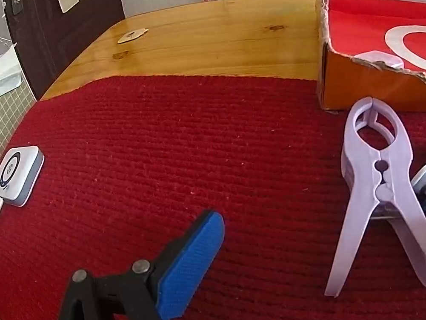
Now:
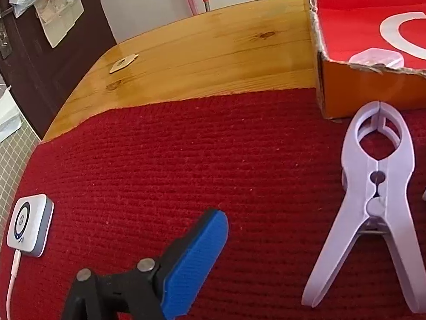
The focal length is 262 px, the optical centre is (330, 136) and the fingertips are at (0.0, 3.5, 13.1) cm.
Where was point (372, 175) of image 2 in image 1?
[376, 163]
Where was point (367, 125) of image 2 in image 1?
[361, 119]
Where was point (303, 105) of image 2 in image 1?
[302, 95]
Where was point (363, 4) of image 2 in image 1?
[372, 11]
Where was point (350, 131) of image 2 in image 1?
[349, 122]
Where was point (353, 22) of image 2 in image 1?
[360, 26]
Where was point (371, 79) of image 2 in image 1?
[371, 74]
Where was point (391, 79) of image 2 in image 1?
[389, 78]
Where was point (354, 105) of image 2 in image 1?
[351, 99]
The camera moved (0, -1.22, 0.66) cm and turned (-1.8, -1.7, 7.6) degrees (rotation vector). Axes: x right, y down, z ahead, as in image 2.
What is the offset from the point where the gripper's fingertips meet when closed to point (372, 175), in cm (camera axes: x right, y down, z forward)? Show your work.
Same point in image 1: (376, 163)
Lens distortion: small
Corrected for the turn = (376, 163) rotated by (1.8, 1.7, -7.6) degrees = (387, 148)
Parallax in y = 148 - 175 = -27 px
Pixels from centre = 148 - 136 = 12 px
Depth = (focal length * move down - pixels from centre * move ahead) / parallax = (262 * (-1.22) - 12 * 0.66) / (-27) = (-319.64 - 7.92) / (-27) = -327.56 / (-27) = 12.1 cm
Right of the camera = (x - centre x) * depth / focal length = (372 - 330) * 12.1 / 262 = 1.9 cm
Down from the camera = (y - centre y) * depth / focal length = (175 - 136) * 12.1 / 262 = 1.8 cm
From the fingertips = (right, down, depth) - fingertips = (1.9, 1.8, 12.1) - (0.0, 3.5, 13.1) = (1.9, -1.7, -1.0) cm
Would closing now pinch that exact spot? no
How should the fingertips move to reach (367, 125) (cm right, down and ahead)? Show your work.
Same point in image 1: (361, 119)
Lens distortion: small
Corrected for the turn = (361, 119) rotated by (1.8, 1.7, -7.6) degrees = (366, 106)
Parallax in y = 106 - 125 = -19 px
Pixels from centre = 106 - 136 = -30 px
Depth = (focal length * move down - pixels from centre * move ahead) / parallax = (262 * (-1.22) - (-30) * 0.66) / (-19) = (-319.64 - (-19.8)) / (-19) = -299.84 / (-19) = 15.8 cm
Right of the camera = (x - centre x) * depth / focal length = (367 - 330) * 15.8 / 262 = 2.2 cm
Down from the camera = (y - centre y) * depth / focal length = (125 - 136) * 15.8 / 262 = -0.7 cm
From the fingertips = (right, down, depth) - fingertips = (2.2, -0.7, 15.8) - (0.0, 3.5, 13.1) = (2.2, -4.2, 2.7) cm
Would closing now pinch that exact spot? no
